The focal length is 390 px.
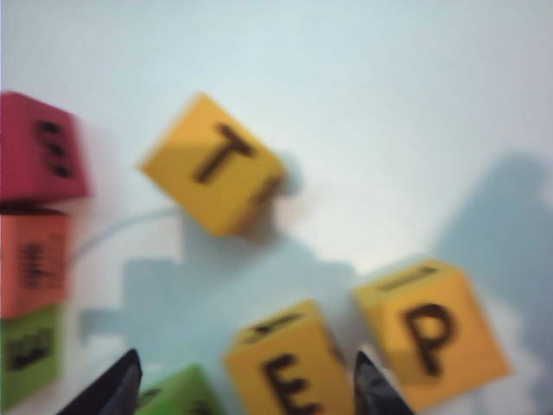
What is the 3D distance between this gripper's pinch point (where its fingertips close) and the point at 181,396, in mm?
125

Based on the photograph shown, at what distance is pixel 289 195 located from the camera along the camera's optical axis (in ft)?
0.77

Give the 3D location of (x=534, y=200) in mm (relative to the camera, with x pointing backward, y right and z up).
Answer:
(-224, 142, 5)

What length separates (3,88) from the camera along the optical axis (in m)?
0.24

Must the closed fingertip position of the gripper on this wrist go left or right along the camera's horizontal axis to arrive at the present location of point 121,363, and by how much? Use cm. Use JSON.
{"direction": "left", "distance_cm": 2.7}

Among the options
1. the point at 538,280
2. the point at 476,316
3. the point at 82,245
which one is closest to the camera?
the point at 476,316

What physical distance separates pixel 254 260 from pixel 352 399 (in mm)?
92

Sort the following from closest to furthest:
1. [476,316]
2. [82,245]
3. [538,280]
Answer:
1. [476,316]
2. [538,280]
3. [82,245]

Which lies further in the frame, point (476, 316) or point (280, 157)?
point (280, 157)

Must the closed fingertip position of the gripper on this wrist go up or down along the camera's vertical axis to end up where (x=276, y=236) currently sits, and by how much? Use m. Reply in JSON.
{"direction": "up", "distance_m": 0.021}

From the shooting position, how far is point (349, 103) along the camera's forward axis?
0.23 m

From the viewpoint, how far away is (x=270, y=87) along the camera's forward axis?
0.770 feet

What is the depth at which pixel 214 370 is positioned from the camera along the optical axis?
0.24 metres

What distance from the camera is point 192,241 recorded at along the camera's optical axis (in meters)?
0.24

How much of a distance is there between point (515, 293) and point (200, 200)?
7.21 inches

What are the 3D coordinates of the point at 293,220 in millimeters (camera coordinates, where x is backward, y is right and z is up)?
(-234, 6, -7)

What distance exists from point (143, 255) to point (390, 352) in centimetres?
15.2

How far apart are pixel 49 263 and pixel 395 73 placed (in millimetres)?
227

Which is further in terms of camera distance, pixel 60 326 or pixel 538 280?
pixel 60 326

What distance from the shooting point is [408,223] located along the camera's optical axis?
0.752ft

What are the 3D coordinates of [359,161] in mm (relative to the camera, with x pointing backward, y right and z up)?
(-231, 44, 28)

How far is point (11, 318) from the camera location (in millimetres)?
203

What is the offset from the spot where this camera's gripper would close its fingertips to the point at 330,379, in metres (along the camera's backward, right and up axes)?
(-0.088, 0.031, -0.042)

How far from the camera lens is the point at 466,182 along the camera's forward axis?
22.7cm

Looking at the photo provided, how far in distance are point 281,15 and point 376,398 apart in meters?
0.22

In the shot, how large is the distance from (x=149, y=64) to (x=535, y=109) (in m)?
0.23

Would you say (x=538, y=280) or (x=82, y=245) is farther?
(x=82, y=245)
